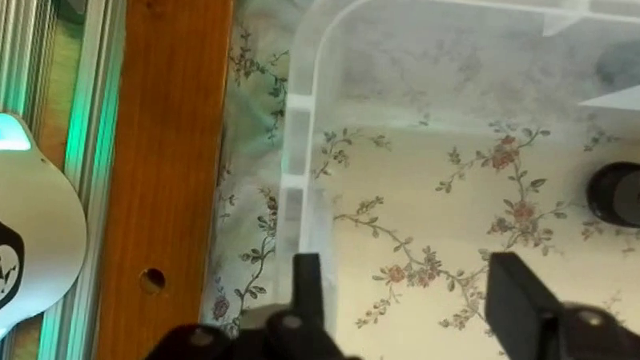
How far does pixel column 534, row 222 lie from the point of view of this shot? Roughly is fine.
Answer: 50 cm.
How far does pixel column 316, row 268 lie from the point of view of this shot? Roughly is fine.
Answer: 15 cm.
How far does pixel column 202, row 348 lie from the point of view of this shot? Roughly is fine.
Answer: 11 cm.
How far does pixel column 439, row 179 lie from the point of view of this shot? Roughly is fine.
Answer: 49 cm.
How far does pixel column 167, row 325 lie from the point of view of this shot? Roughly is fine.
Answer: 37 cm.
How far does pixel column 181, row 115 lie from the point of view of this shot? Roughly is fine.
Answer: 37 cm.
